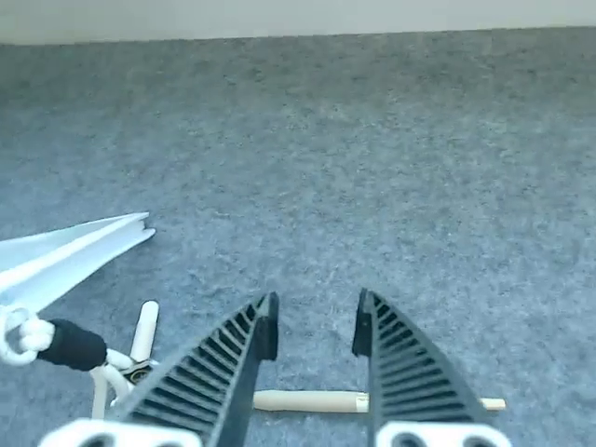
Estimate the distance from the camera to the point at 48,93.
Around 488 mm.

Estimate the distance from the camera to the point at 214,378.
Around 94 mm.

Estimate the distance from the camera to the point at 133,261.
Around 329 mm.

